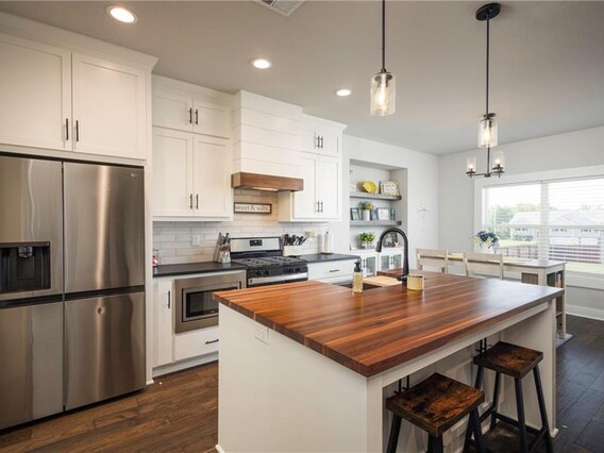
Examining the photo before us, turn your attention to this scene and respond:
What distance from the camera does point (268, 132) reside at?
3495 millimetres

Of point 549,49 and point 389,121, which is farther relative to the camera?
point 389,121

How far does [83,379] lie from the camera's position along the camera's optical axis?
2334 mm

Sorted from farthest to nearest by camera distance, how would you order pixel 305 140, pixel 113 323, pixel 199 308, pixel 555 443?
pixel 305 140 > pixel 199 308 > pixel 113 323 > pixel 555 443

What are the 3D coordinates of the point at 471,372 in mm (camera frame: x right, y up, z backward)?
(1039, -894, -1970)

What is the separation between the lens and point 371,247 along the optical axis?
17.9 ft

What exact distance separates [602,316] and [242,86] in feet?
18.2

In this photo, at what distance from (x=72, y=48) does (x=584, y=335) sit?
19.1 feet

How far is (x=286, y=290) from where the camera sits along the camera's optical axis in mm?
1908

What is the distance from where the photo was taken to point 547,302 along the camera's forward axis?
195 centimetres

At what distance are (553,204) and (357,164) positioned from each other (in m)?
3.04

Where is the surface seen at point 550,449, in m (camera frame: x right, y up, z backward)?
(1.39, -1.25, -1.80)

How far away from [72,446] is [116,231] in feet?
4.52

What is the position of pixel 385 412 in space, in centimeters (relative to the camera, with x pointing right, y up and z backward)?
(38, -84, -147)

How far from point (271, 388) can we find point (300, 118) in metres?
3.05

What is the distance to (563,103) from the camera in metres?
3.56

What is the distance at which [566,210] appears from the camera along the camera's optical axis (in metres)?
4.76

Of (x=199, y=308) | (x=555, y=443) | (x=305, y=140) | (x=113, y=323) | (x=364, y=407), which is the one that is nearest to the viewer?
(x=364, y=407)

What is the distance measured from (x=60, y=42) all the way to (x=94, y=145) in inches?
28.2

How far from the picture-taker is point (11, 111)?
2135 millimetres

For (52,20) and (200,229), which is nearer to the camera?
(52,20)

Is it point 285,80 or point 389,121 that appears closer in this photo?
point 285,80

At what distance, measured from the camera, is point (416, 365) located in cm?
114
